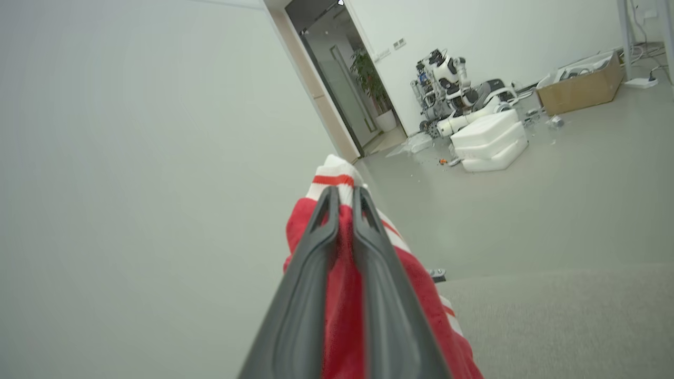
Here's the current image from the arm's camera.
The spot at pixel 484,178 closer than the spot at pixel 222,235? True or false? false
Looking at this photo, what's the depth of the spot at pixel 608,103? about 183 centimeters
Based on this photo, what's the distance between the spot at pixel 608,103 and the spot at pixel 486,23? about 144 centimeters
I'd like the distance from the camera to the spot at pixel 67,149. about 41 centimeters
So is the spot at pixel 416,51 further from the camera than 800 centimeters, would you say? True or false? false
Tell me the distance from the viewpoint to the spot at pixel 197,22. about 67 centimeters
